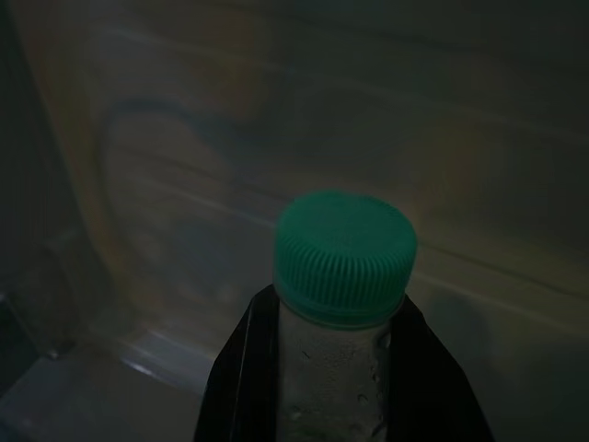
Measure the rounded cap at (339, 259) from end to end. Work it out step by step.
Real size: about 2.6 cm
Edge pixels: (275, 249), (410, 271)
Size in the image = sqrt((410 - 275)^2 + (271 - 249)^2) = 137 px
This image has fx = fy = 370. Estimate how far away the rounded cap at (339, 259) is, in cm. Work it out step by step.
Depth = focal length * real size / size in the image = 370 * 2.6 / 137 = 7.0 cm
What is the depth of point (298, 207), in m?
0.075
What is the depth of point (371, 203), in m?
0.076
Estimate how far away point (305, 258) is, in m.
0.069
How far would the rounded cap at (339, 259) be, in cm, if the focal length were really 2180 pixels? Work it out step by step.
Depth = focal length * real size / size in the image = 2180 * 2.6 / 137 = 41.4 cm
